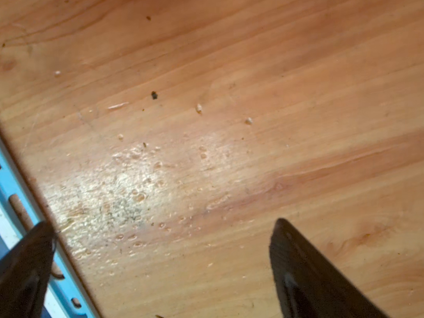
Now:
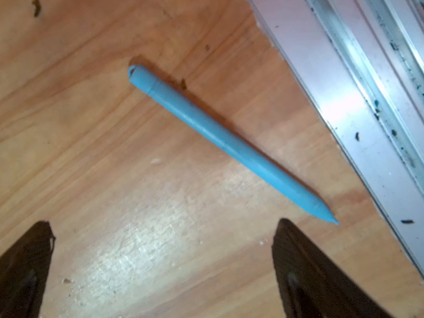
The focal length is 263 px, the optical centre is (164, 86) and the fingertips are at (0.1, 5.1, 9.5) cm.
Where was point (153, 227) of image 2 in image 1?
[356, 87]
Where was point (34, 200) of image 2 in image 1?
[263, 22]
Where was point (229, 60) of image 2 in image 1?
out of view
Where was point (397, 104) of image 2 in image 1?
out of view
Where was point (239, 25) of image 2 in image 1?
out of view
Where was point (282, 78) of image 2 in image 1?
out of view
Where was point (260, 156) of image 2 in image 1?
out of view
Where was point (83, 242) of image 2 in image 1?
[285, 84]
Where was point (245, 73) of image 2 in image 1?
out of view
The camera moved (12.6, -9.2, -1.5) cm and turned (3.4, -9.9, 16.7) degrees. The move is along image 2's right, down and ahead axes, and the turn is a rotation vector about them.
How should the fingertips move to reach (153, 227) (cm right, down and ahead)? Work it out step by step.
Same point in image 1: (356, 87)
Lens distortion: small
Corrected for the turn = (356, 87) rotated by (-3.4, 9.9, -16.7) degrees = (428, 33)
Disparity in x = 428 - 153 = 275 px
Pixels from centre = 428 - 164 = 264 px
Depth = (focal length · move right - pixels from centre · move ahead) / disparity = (263 · 12.6 - 264 · (-1.5)) / 275 = (3313.8 - (-396)) / 275 = 3709.8 / 275 = 13.5 cm
Right of the camera ≈ -0.6 cm
Down from the camera ≈ 6.8 cm
From the fingertips = (right, down, depth) - fingertips = (-0.6, 6.8, 13.5) - (0.1, 5.1, 9.5) = (-0.7, 1.7, 4.0) cm
Between the fingers? no
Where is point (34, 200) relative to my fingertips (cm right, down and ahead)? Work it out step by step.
Same point in image 1: (263, 22)
Lens distortion: small
Corrected for the turn = (263, 22) rotated by (-3.4, 9.9, -16.7) degrees = (294, 0)
Disparity in x = 294 - 34 = 260 px
Pixels from centre = 294 - 164 = 130 px
Depth = (focal length · move right - pixels from centre · move ahead) / disparity = (263 · 12.6 - 130 · (-1.5)) / 260 = (3313.8 - (-195)) / 260 = 3508.8 / 260 = 13.5 cm
Right of the camera ≈ -6.7 cm
Down from the camera ≈ 5.5 cm
From the fingertips = (right, down, depth) - fingertips = (-6.7, 5.5, 13.5) - (0.1, 5.1, 9.5) = (-6.8, 0.4, 4.0) cm
Between the fingers? no
